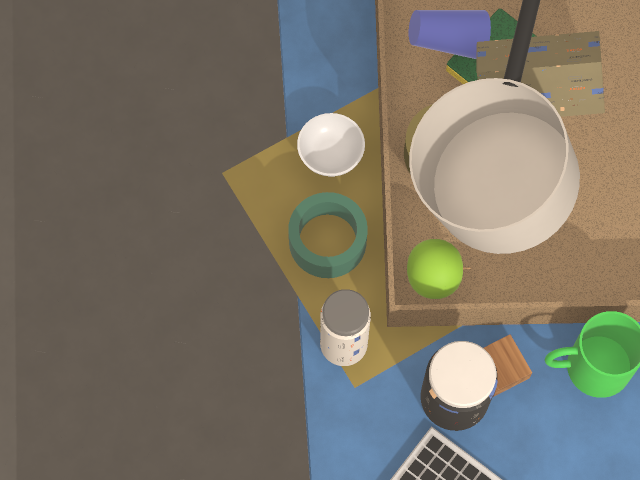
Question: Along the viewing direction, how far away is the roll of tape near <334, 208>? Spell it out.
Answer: two hundred twenty centimetres

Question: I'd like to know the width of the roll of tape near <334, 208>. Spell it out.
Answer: ten centimetres

